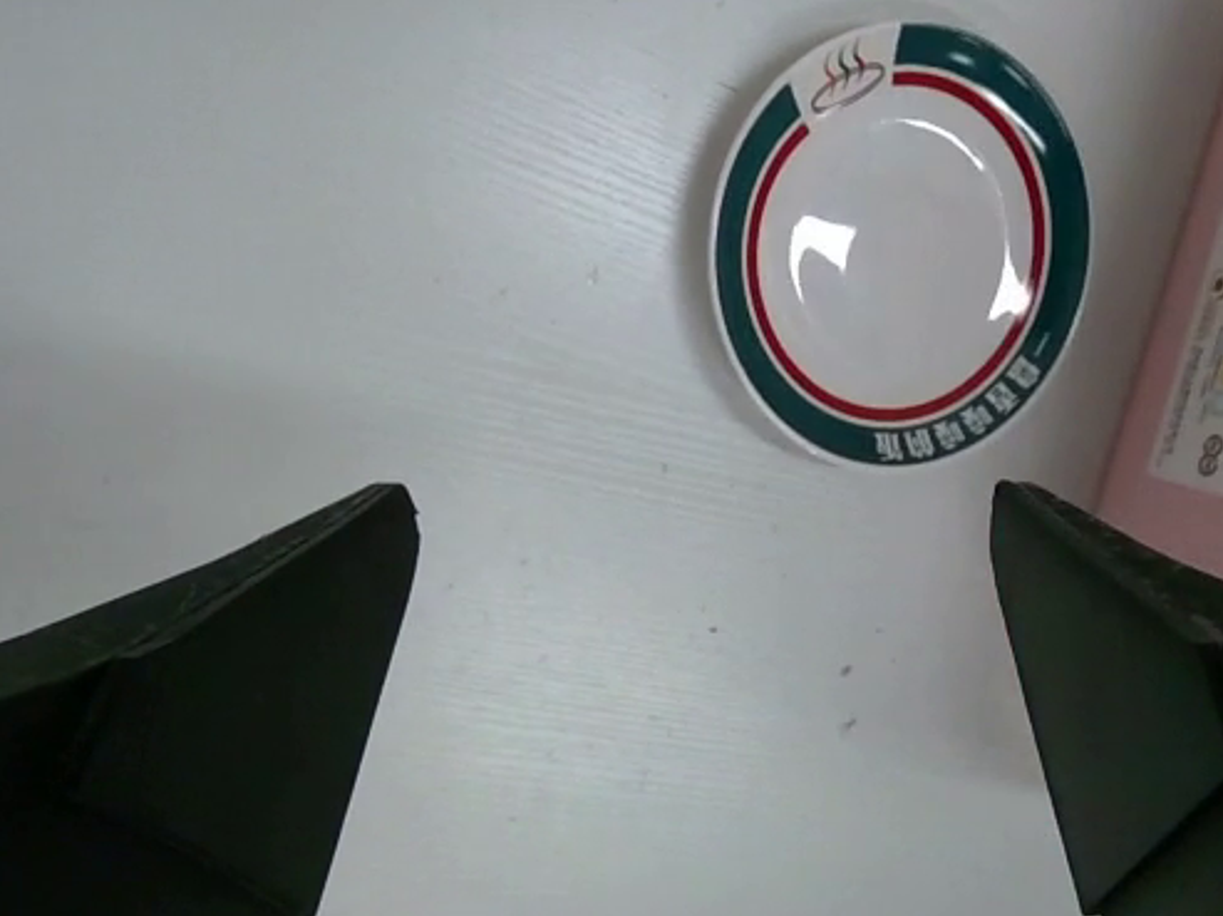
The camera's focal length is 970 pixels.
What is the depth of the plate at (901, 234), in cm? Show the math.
Actual size ≈ 17.6 cm
Edge pixels: (900, 23), (900, 465)
Size in the image = 465 − 23 = 442 px
Distance from the camera = focal length × actual size ÷ size in the image = 970 × 17.6 ÷ 442 = 38.6 cm
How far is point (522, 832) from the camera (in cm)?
38.5
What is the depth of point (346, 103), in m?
0.31
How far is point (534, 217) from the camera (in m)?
0.34
